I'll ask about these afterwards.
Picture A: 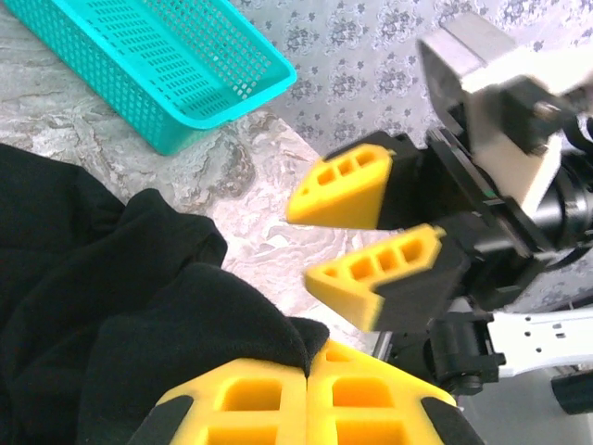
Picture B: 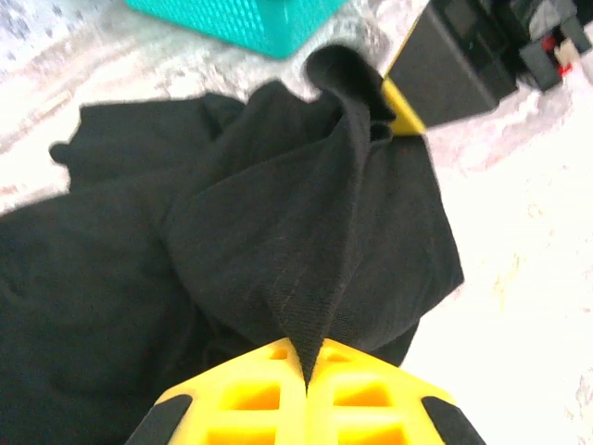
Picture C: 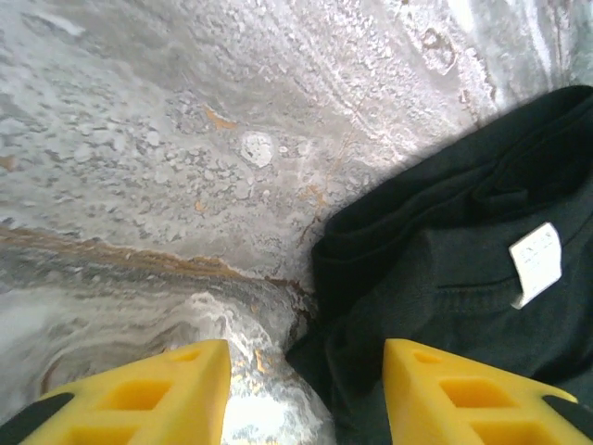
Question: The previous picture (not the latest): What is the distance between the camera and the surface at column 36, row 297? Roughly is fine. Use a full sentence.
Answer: The scene depth at the surface at column 36, row 297 is 265 mm.

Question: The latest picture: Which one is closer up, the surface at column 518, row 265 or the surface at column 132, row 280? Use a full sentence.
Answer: Comparing the surface at column 518, row 265 and the surface at column 132, row 280, the smaller distance from the camera belongs to the surface at column 132, row 280.

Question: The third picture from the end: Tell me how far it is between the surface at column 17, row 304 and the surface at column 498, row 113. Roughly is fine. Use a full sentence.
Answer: distance from the surface at column 17, row 304 to the surface at column 498, row 113 is roughly 354 mm

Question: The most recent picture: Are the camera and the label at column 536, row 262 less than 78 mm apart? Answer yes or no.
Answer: no

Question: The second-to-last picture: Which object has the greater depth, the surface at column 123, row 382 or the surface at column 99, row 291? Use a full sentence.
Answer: Comparing how far the surface at column 123, row 382 and the surface at column 99, row 291 are from the camera, the farther is the surface at column 99, row 291.

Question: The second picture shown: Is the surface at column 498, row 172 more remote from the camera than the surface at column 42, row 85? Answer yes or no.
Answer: no

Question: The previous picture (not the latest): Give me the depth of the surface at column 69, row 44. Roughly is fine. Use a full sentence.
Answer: The depth of the surface at column 69, row 44 is 489 mm.

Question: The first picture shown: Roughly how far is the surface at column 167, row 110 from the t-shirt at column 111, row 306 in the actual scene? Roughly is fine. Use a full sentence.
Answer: The segment joining the surface at column 167, row 110 and the t-shirt at column 111, row 306 has a length of 200 mm.

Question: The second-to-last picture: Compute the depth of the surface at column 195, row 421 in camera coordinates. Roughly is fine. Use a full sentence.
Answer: From the lens, the surface at column 195, row 421 is about 56 mm away.

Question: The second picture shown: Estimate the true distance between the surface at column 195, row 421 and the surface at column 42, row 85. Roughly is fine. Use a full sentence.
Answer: Measured in 3D, the distance from the surface at column 195, row 421 to the surface at column 42, row 85 is 531 mm.

